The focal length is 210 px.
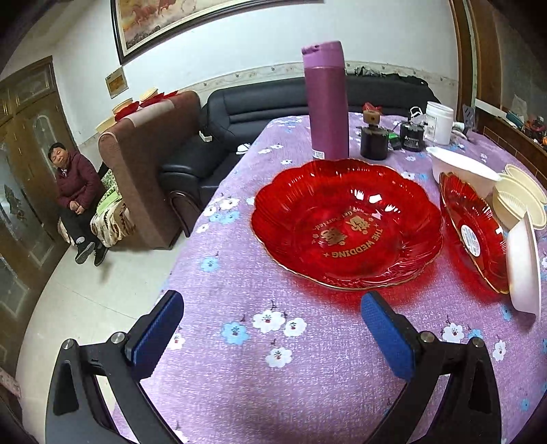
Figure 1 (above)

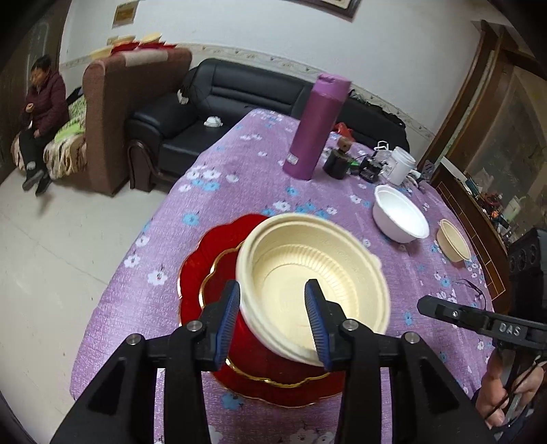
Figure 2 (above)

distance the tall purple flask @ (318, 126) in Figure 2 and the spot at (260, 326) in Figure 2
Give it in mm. Best guess: 345 mm.
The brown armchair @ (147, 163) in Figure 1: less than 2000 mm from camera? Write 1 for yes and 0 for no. 1
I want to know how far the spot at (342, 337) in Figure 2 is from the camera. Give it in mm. It's about 73 mm away.
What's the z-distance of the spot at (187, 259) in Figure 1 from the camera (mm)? 235 mm from the camera.
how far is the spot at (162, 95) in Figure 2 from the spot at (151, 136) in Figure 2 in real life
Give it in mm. Straight line: 458 mm.
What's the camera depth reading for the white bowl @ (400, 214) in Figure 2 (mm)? It's roughly 427 mm from the lens.
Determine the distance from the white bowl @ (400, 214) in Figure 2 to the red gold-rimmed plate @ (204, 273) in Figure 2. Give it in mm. ~442 mm
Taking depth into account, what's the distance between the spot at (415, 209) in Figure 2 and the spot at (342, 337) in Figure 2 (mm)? Estimated: 463 mm.
